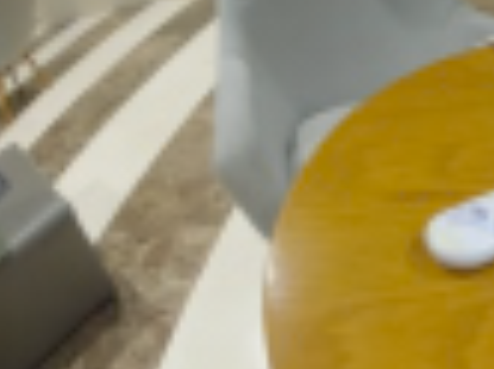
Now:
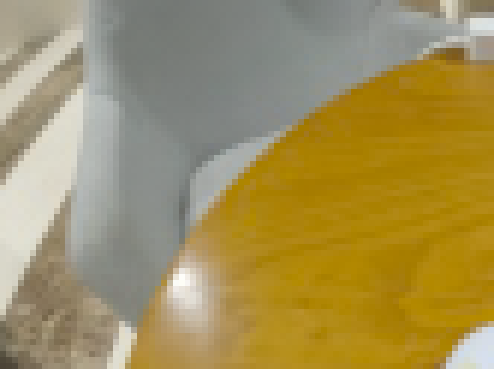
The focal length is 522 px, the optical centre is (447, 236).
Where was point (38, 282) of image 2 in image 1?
[133, 215]
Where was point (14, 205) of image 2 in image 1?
[111, 150]
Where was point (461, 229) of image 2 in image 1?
[485, 139]
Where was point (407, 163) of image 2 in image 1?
[460, 106]
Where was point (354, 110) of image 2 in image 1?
[432, 76]
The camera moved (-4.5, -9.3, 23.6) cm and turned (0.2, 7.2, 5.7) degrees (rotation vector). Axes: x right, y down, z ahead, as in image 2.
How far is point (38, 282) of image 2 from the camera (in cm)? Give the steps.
In image 1: (133, 215)
Lens distortion: too large to triangulate
Depth: about 125.4 cm
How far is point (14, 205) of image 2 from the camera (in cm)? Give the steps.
In image 1: (111, 150)
Lens distortion: too large to triangulate
Depth: about 152.4 cm
